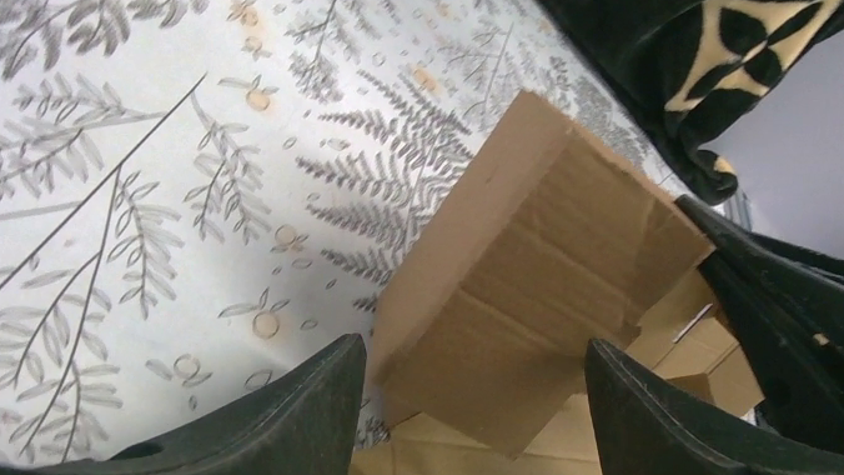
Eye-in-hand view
To back the gripper away from the box at (558, 243) along the image's horizontal axis, should it move left or right? left
which way from the jaws is the cloth at (224, 126) in the image, right or left? left
Looking at the frame, which way is the box at (558, 243) from the cloth at (224, 126), up or down? down
